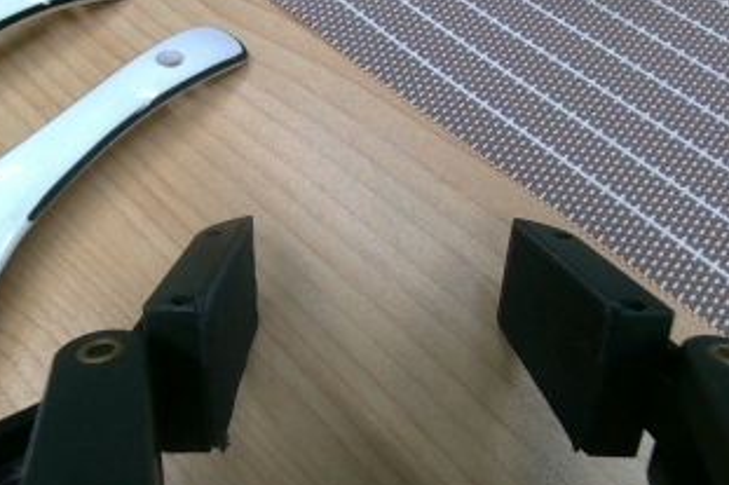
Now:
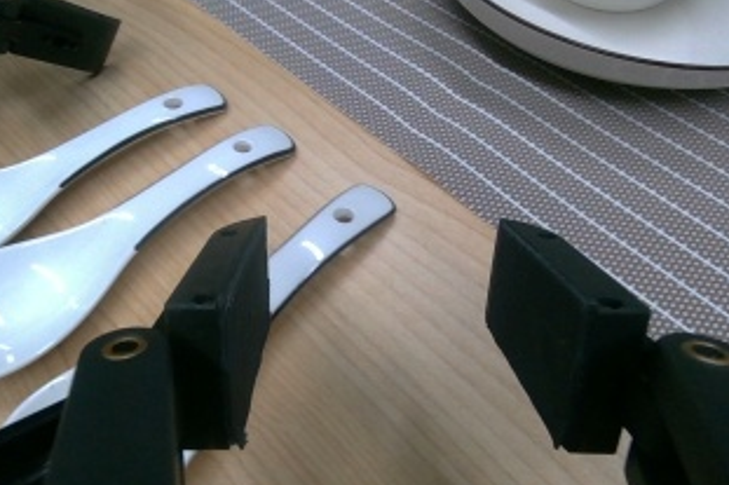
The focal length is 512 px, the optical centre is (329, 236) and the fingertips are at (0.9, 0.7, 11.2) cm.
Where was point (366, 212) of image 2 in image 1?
[202, 55]
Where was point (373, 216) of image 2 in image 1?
[211, 61]
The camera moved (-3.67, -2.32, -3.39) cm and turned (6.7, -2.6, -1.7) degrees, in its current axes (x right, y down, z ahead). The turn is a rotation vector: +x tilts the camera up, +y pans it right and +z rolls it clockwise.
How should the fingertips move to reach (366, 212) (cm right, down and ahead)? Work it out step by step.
Match in image 1: (202, 55)
Lens distortion: small
Without the rotation = (202, 55) rotated by (-6.7, 2.6, 1.7) degrees = (235, 118)
Parallax in x = 235 − 366 = -131 px
Pixels from centre = 235 − 329 = -94 px
Depth = (focal length × move right − pixels from centre × move ahead) / parallax = (512 × (-3.67) − (-94) × (-3.39)) / (-131) = (-1879.04 − 318.66) / (-131) = -2197.7 / (-131) = 16.8 cm
Right of the camera = (x − centre x) × depth / focal length = (366 − 329) × 16.8 / 512 = 1.2 cm
Down from the camera = (y − centre y) × depth / focal length = (212 − 236) × 16.8 / 512 = -0.8 cm
From the fingertips = (right, down, depth) − fingertips = (1.2, -0.8, 16.8) − (0.9, 0.7, 11.2) = (0.3, -1.5, 5.6) cm
Between the fingers? no
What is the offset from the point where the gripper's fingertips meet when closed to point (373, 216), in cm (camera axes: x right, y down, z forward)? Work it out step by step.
Match in image 1: (211, 61)
Lens distortion: small
Without the rotation = (211, 61) rotated by (-6.7, 2.6, 1.7) degrees = (243, 124)
Parallax in x = 243 − 373 = -130 px
Pixels from centre = 243 − 329 = -86 px
Depth = (focal length × move right − pixels from centre × move ahead) / parallax = (512 × (-3.67) − (-86) × (-3.39)) / (-130) = (-1879.04 − 291.54) / (-130) = -2170.58 / (-130) = 16.7 cm
Right of the camera = (x − centre x) × depth / focal length = (373 − 329) × 16.7 / 512 = 1.4 cm
Down from the camera = (y − centre y) × depth / focal length = (216 − 236) × 16.7 / 512 = -0.7 cm
From the fingertips = (right, down, depth) − fingertips = (1.4, -0.7, 16.7) − (0.9, 0.7, 11.2) = (0.5, -1.4, 5.5) cm
Between the fingers? no
